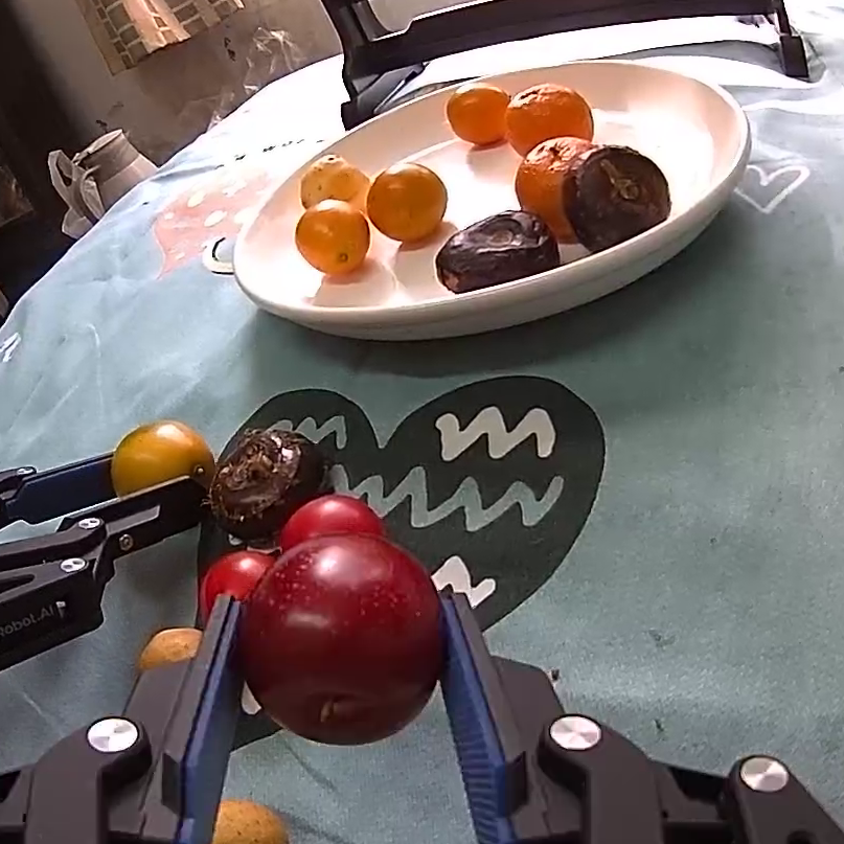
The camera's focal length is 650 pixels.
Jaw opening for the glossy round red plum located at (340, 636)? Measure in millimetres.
Around 35 millimetres, I'd say.
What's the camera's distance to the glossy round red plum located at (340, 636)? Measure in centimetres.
Roughly 10.2 centimetres from the viewpoint.
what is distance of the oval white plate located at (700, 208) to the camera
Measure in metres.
It's roughly 0.180 metres from the lens.
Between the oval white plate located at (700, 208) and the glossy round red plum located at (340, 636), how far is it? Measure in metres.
It's about 0.179 metres.
